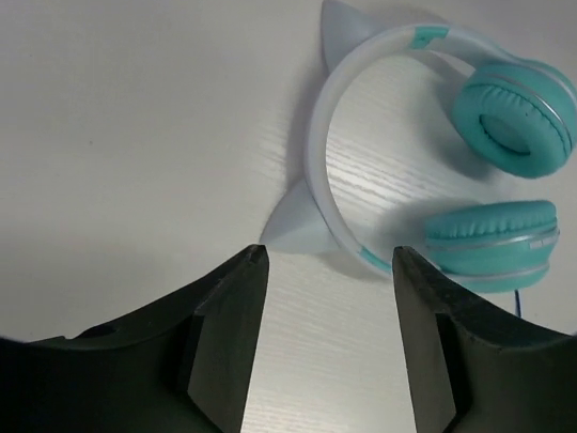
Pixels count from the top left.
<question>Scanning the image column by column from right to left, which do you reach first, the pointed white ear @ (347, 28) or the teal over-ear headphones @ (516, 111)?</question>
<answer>The teal over-ear headphones.</answer>
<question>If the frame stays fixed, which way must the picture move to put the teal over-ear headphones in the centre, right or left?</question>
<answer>Left.</answer>
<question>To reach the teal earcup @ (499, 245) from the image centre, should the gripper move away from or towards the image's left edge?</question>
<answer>Away from.</answer>
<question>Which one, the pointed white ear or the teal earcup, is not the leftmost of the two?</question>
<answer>The teal earcup.</answer>
